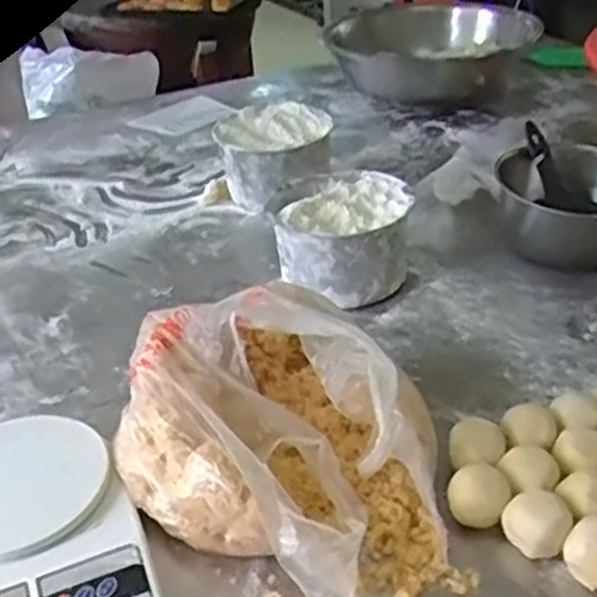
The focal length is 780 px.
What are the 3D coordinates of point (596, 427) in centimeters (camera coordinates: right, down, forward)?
(22.4, 9.7, 57.7)

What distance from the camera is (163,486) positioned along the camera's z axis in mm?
538

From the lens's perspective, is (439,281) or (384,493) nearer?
(384,493)

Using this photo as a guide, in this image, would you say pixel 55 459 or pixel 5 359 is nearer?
pixel 55 459

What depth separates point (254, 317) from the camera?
0.60 meters

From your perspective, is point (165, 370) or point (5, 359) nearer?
point (165, 370)

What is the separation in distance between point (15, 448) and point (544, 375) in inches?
17.61

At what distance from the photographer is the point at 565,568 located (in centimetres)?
50.9

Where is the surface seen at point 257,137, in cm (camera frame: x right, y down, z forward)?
(-5.3, -20.9, 102.2)

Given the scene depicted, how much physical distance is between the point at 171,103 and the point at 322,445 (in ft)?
3.23

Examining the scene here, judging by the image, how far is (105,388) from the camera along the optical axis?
0.72 meters

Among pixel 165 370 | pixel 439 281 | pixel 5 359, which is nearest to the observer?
pixel 165 370

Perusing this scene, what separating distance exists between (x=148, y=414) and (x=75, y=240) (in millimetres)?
445

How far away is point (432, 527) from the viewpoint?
0.53m

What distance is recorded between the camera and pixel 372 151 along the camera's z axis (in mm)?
1162

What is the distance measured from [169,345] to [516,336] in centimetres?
34.3

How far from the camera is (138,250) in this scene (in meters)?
0.93

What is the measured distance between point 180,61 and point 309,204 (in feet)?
5.99

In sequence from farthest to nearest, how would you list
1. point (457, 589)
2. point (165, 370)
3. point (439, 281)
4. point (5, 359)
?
point (439, 281), point (5, 359), point (165, 370), point (457, 589)

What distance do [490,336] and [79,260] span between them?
1.565 ft

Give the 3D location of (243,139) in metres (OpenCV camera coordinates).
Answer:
(-0.070, -0.205, 1.016)

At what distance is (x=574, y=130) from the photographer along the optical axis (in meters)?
1.36

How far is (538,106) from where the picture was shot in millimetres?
1287
